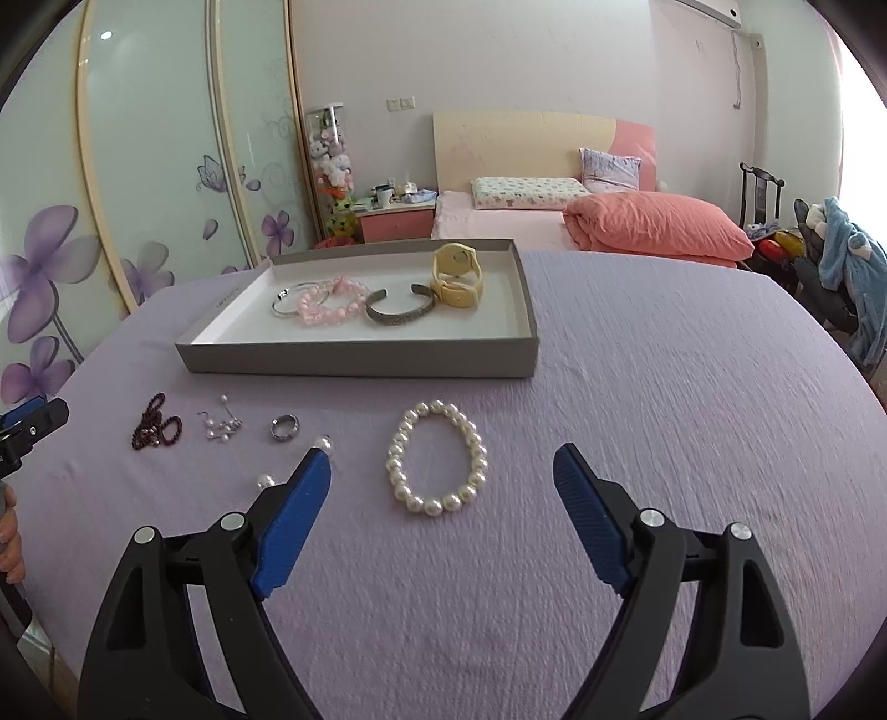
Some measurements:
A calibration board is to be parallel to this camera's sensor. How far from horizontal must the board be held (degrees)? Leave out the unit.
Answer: 51
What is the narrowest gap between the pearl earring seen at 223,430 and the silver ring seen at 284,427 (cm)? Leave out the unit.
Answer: 2.8
